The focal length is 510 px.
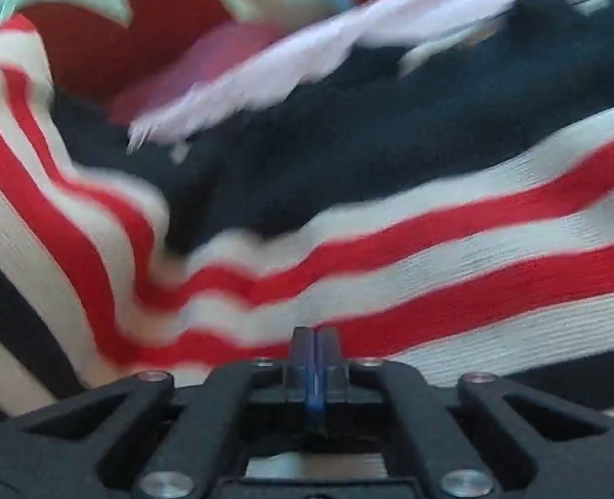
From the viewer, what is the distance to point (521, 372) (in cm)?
12.6

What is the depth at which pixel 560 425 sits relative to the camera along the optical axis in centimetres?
7.4

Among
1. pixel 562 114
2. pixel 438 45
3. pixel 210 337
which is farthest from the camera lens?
pixel 438 45

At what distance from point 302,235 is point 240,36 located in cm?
140.6

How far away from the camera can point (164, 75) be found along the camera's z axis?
1.622 meters

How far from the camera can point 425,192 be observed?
0.620ft

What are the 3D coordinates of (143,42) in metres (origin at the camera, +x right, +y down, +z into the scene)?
(-0.576, -0.716, 1.607)

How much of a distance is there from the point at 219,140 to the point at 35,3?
1.709 meters

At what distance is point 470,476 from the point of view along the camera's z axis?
6.0 cm

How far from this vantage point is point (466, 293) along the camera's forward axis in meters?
0.150

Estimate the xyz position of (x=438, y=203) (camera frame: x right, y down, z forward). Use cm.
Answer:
(4.8, -1.6, 18.1)

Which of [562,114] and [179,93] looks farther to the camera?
[179,93]

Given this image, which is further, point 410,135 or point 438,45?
point 438,45

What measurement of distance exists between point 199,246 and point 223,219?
0.019m

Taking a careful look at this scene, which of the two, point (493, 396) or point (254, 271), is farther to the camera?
point (254, 271)

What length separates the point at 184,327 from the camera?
0.703ft

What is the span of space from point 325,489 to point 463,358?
3.62 inches

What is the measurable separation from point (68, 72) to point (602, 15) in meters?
1.965

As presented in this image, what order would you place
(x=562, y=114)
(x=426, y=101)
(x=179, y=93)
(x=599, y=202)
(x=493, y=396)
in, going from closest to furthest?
(x=493, y=396) < (x=599, y=202) < (x=562, y=114) < (x=426, y=101) < (x=179, y=93)

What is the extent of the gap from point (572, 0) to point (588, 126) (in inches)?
4.30

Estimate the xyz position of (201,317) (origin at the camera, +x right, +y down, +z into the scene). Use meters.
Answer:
(-0.044, 0.029, 0.210)

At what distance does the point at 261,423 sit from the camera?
9.4 centimetres

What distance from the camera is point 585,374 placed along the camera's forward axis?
115 millimetres
